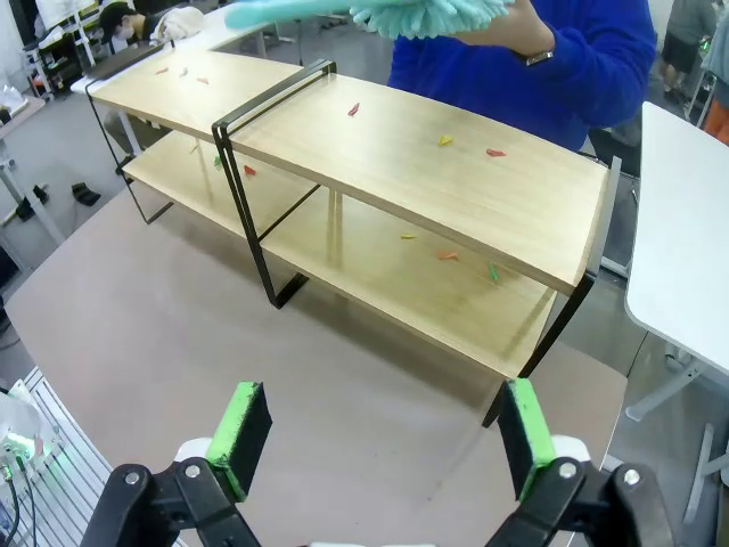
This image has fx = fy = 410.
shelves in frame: Yes
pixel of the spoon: Spoon not visible
